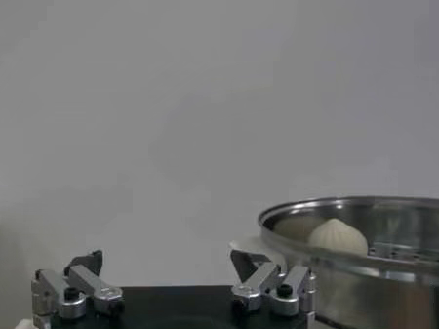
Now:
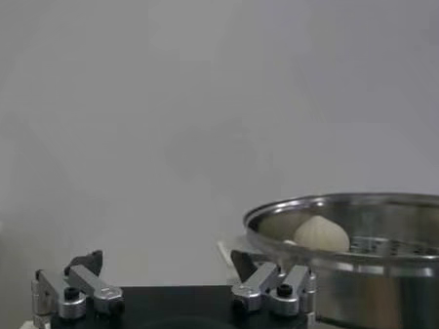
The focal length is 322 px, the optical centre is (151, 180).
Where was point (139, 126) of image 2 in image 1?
[148, 118]
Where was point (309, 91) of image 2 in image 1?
[327, 88]
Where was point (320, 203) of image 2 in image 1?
[339, 206]
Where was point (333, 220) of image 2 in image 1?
[351, 224]
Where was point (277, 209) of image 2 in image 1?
[293, 210]
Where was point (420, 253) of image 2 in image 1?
out of view
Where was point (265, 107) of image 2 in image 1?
[280, 103]
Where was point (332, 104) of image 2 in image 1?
[350, 103]
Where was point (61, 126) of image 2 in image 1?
[66, 115]
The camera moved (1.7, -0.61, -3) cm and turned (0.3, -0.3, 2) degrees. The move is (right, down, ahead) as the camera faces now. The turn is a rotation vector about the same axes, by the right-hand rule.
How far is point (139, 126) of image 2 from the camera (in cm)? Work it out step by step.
Same point in image 1: (148, 118)
Lens distortion: small
Corrected for the turn = (148, 118) rotated by (-0.3, 0.3, -2) degrees = (148, 120)
Parallax in x = 148 - 139 = 9 px, too small to triangulate
Depth ~ 65.5 cm
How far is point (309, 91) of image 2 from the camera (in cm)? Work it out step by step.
Same point in image 1: (327, 88)
Lens distortion: small
Corrected for the turn = (327, 88) rotated by (-0.3, 0.3, -2) degrees = (326, 83)
Parallax in x = 326 - 309 = 17 px
Pixels from centre = 326 - 151 = 175 px
Depth = (focal length * move right - pixels from centre * move ahead) / parallax = (322 * 1.7 - 175 * (-3)) / 17 = (547.4 - (-525)) / 17 = 1072.4 / 17 = 63.1 cm
